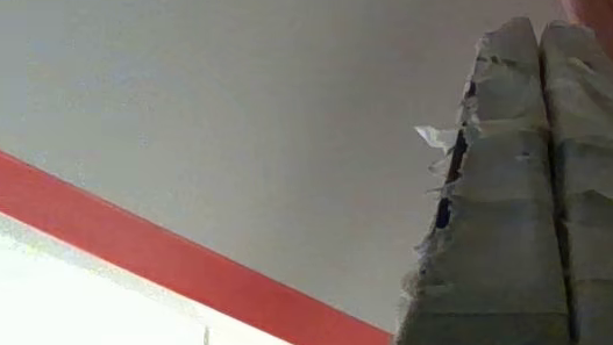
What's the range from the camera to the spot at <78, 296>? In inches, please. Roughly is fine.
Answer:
Around 24 in.
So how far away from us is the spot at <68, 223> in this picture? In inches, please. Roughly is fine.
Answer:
Around 6 in.
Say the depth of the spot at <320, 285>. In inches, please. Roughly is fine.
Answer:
Around 6 in.
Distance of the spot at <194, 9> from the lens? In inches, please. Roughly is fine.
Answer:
Around 5 in.
